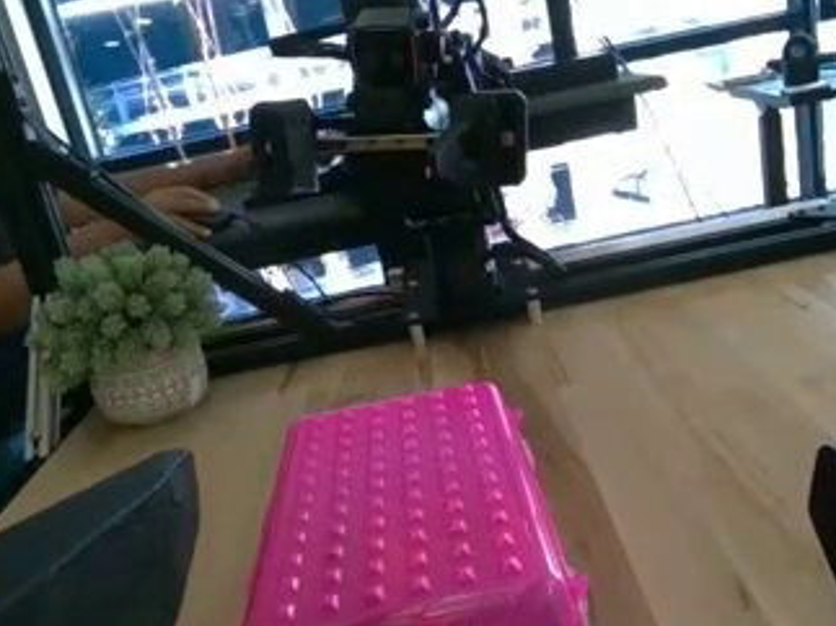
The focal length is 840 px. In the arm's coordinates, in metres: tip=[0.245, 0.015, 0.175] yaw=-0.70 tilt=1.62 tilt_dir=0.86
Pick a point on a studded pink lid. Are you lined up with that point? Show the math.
Studded pink lid: pixel (412, 583)
Spot straight below the gripper: below the image
Gap right in the image ≈ -0.041 m
Gap up in the image ≈ 0.163 m
Image right, in the arm's axes = (cos(yaw), sin(yaw)) = (cos(-0.70), sin(-0.70)) = (0.765, -0.644)
Image up, in the arm's axes = (-sin(yaw), cos(yaw)) = (0.644, 0.765)
Move = gap right * image right + gap up * image up = -0.041 * (0.765, -0.644) + 0.163 * (0.644, 0.765) = (0.074, 0.151) m
New position = tip + move = (0.245, 0.015) + (0.074, 0.151) = (0.319, 0.166) m
Length of the move = sqrt(0.074^2 + 0.151^2) = 0.168 m
Lined up (within 0.02 m)? 0.168 >= 0.02, so no
